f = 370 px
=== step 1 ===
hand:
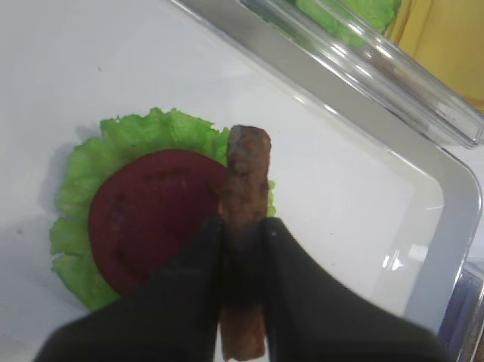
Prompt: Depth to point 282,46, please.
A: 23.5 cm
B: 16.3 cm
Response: A

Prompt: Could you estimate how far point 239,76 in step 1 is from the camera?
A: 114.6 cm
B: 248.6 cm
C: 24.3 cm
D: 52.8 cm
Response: C

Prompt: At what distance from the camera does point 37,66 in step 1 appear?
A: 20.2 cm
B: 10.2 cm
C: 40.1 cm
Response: A

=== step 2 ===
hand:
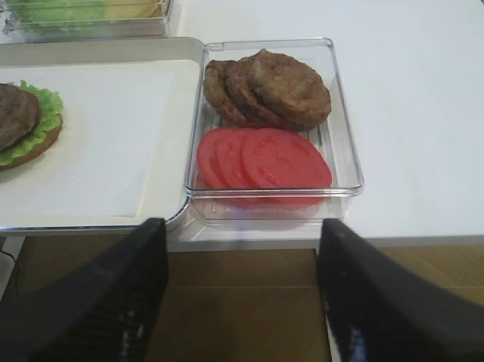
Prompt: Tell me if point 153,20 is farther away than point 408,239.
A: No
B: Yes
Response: B

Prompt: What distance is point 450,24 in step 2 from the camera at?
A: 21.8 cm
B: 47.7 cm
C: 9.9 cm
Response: B

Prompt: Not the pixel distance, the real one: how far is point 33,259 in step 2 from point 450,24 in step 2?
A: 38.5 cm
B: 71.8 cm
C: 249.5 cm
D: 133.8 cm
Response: D

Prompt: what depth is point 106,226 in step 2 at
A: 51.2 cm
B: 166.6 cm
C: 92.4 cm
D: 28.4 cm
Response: D

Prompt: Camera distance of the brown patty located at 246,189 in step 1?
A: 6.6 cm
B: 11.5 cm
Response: B

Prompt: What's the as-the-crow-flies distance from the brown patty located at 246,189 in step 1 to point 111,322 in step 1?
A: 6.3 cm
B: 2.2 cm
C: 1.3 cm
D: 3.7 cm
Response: A

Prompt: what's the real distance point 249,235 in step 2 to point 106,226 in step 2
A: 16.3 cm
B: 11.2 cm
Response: B

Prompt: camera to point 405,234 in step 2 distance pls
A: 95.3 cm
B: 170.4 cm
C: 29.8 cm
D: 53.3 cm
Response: C

